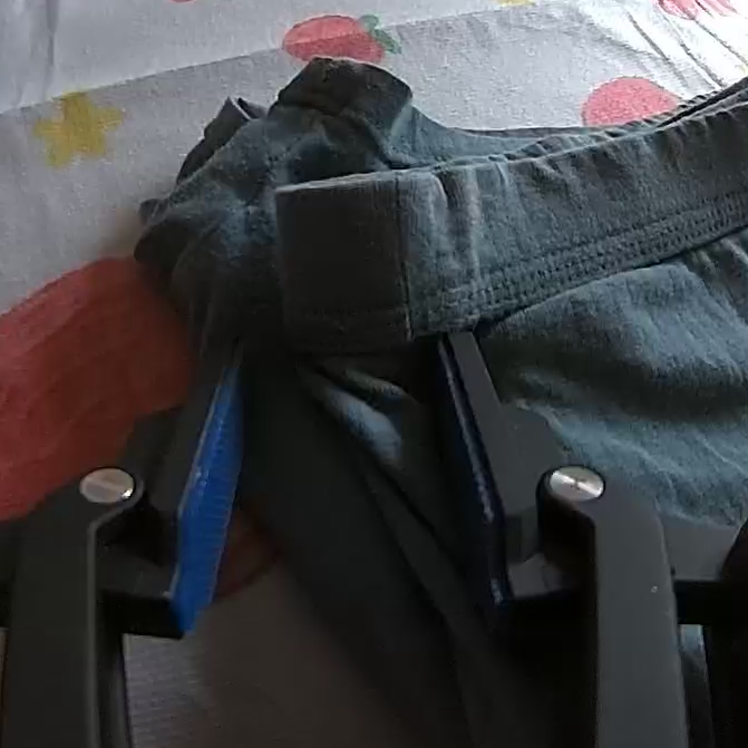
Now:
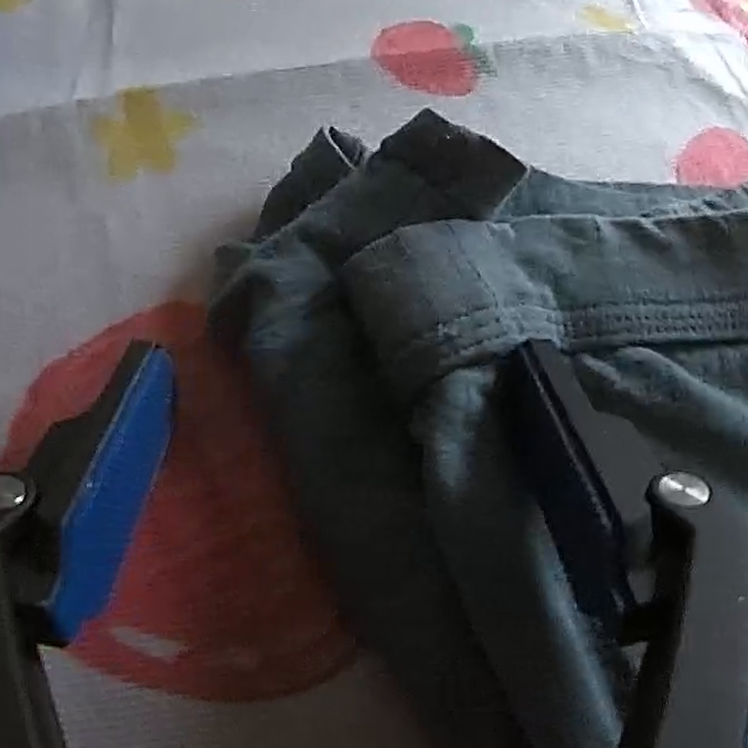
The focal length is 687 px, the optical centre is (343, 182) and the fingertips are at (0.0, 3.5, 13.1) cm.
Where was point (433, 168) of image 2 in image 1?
[325, 101]
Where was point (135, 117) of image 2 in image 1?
[72, 116]
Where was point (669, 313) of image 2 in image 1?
[577, 257]
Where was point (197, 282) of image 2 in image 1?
[126, 240]
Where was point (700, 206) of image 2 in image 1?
[600, 139]
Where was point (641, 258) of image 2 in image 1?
[543, 204]
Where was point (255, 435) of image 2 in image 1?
[181, 356]
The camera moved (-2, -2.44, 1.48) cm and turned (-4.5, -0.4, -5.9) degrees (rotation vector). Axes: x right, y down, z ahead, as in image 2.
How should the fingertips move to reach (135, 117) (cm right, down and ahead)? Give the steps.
Same point in image 1: (72, 116)
Lens distortion: significant, but it mostly cancels in the depth
With the camera's turn undone = (72, 116) rotated by (4.5, 0.4, 5.9) degrees = (85, 34)
Parallax in y = 34 - 117 = -83 px
Pixels from centre = 34 - 182 = -148 px
Depth = (focal length × move down - pixels from centre × move ahead) / parallax = (687 × (-2.44) - (-148) × 1.48) / (-83) = (-1676.28 - (-219.04)) / (-83) = -1457.24 / (-83) = 17.6 cm
Right of the camera ≈ -5.5 cm
Down from the camera ≈ -1.7 cm
Offset = (right, down, depth) - fingertips = (-5.5, -1.7, 17.6) - (0.0, 3.5, 13.1) = (-5.5, -5.2, 4.5) cm
Would the fingertips close on that exact spot? no
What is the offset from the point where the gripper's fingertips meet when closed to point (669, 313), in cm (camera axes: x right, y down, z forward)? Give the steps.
Same point in image 1: (577, 257)
Lens distortion: too large to triangulate
Depth by eye ≈ 12.6 cm
Right of the camera ≈ 6.6 cm
Down from the camera ≈ 2.7 cm
Offset = (right, down, depth) - fingertips = (6.6, 2.7, 12.6) - (0.0, 3.5, 13.1) = (6.6, -0.8, -0.5) cm
Would the fingertips close on that exact spot? no
